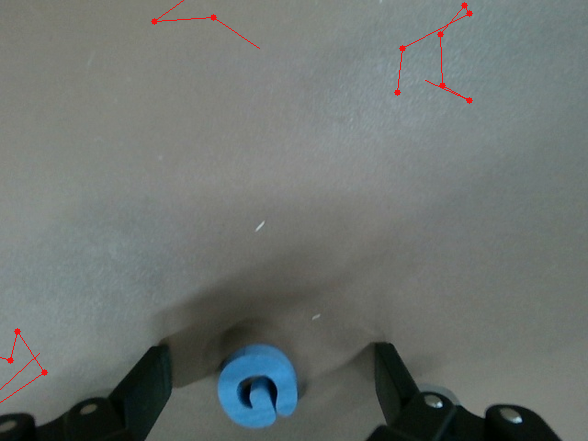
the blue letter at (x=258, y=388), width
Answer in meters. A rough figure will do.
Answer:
approximately 0.03 m
